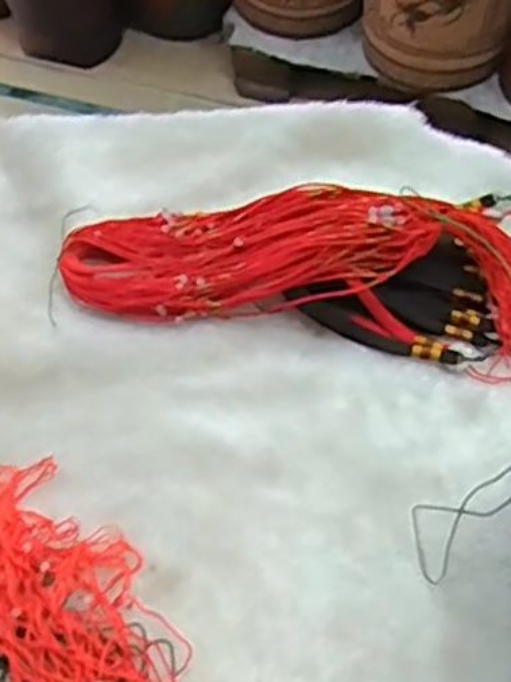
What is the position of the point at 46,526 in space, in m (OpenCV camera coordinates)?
(-0.108, 0.096, 0.422)

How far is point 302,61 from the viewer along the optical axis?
181.8 centimetres

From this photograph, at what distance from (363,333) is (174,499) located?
5.80 inches

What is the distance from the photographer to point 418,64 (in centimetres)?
166.7

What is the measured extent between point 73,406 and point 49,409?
1.4cm

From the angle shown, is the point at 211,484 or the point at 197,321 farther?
the point at 197,321

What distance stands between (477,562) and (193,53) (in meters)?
1.74

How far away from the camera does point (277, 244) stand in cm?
48.7

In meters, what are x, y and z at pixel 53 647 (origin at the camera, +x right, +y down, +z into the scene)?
(-0.095, 0.145, 0.384)

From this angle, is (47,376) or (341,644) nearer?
(341,644)

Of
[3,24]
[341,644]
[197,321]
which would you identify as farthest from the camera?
[3,24]

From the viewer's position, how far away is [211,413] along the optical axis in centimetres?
46.4

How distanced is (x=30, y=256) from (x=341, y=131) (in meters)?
0.23

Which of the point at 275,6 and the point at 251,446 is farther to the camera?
the point at 275,6

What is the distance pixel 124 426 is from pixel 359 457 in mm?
131

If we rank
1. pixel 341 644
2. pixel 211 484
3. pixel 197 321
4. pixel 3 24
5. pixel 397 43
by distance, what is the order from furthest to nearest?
pixel 3 24 → pixel 397 43 → pixel 197 321 → pixel 211 484 → pixel 341 644

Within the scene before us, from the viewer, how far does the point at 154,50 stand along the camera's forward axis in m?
1.97

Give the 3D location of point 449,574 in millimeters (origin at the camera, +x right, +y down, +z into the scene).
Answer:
(97, 117, 412)

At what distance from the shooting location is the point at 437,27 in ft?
5.18

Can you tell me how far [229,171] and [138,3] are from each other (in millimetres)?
1507

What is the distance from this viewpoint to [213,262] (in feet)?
1.63

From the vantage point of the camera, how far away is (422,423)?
1.513 ft

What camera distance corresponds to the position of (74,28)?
193.6 centimetres
